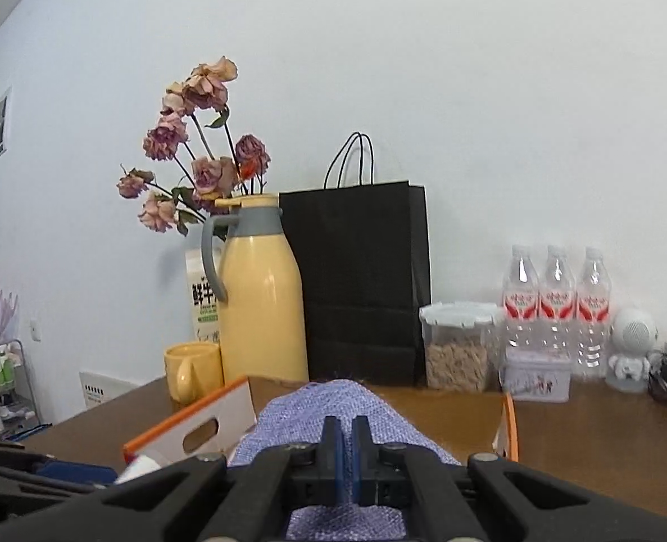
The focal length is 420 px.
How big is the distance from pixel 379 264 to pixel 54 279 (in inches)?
49.89

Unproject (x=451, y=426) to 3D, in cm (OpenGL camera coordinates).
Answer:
(13.2, -17.1, -43.0)

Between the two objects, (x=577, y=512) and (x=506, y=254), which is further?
(x=506, y=254)

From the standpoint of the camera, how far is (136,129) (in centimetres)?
103.8

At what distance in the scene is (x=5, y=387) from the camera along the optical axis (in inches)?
52.72

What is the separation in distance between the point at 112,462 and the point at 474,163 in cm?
71.4

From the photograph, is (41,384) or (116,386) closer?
(116,386)

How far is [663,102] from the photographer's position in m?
0.518

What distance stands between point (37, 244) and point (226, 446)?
4.580 ft

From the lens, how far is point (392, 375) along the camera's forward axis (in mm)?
658

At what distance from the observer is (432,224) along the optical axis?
0.729 m

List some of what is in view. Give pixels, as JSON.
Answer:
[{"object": "purple cloth", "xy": [337, 407]}]

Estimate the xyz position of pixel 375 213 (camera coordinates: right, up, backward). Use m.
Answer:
(0.066, 0.092, -0.657)

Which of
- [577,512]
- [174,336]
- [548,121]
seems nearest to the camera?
[577,512]

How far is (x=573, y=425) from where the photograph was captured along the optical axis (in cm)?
45.0

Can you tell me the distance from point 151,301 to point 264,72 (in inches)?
25.72

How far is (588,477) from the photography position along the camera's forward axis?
1.092 feet

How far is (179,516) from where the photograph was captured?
0.059m
